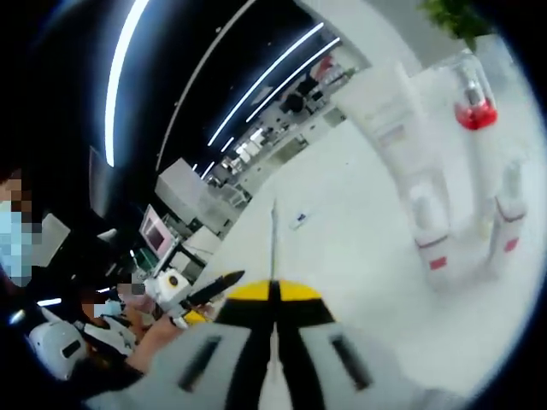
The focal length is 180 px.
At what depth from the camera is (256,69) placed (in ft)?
11.257

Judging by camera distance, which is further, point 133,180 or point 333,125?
point 133,180

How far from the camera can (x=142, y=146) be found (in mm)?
2905

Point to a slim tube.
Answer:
(512,181)

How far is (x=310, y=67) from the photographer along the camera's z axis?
13.065ft

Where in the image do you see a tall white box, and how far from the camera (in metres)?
[386,111], 0.090 metres

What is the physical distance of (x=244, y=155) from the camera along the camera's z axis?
204.83 inches

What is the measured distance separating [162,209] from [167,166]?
140.1 centimetres

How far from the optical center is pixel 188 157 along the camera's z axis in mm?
5116

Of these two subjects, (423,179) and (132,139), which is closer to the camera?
(423,179)

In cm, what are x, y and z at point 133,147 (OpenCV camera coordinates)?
(-277.3, -109.8, 267.0)

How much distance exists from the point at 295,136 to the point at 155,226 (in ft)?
7.594

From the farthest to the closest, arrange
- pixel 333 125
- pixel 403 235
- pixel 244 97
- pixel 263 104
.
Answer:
pixel 263 104 > pixel 244 97 > pixel 333 125 > pixel 403 235

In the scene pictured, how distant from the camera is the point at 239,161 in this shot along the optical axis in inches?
205.17

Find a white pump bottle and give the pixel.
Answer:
(427,235)

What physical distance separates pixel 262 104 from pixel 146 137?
344.9cm

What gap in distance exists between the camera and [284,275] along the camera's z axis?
0.323 metres

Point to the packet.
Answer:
[273, 243]

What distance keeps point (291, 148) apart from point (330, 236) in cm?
313.0

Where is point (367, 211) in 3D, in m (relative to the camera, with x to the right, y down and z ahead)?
(0.162, 0.016, 0.276)

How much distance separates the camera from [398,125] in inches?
3.58
